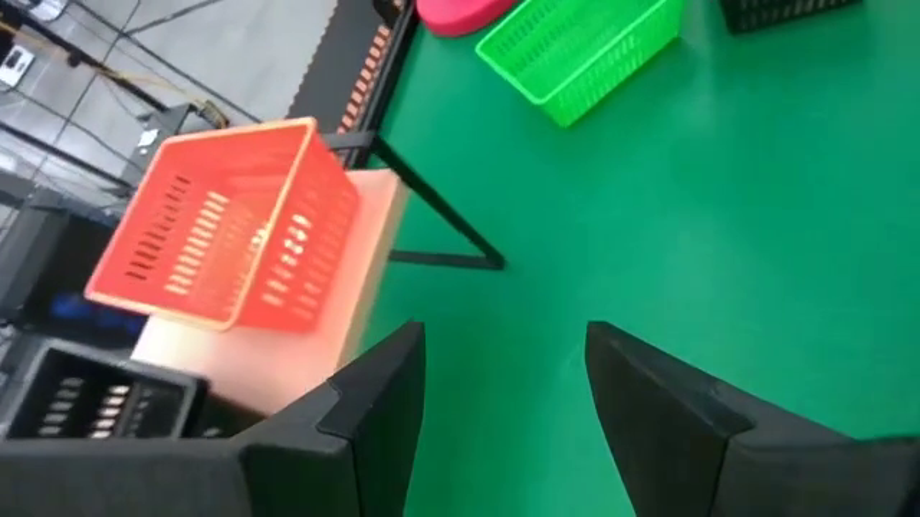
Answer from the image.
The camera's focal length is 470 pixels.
Would the test x > width / 2 evaluate to true for the black basket near (94,395)? Answer: No.
Bucketing x into two bins where bin 0 is the right half, which does the part of the black basket near (94,395) fall in, column 0 or column 1? Answer: Column 1.
